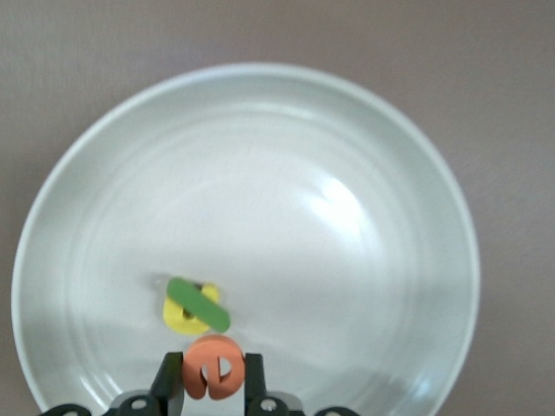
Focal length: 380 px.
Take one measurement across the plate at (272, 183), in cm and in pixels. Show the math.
Physical span ≈ 18.9 cm
Edges: (25, 225), (478, 267)
Span in pixels = √((478 - 25)² + (267 - 225)²) = 455 px
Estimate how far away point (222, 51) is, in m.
0.17
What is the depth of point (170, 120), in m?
0.16
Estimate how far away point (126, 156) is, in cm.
16.0
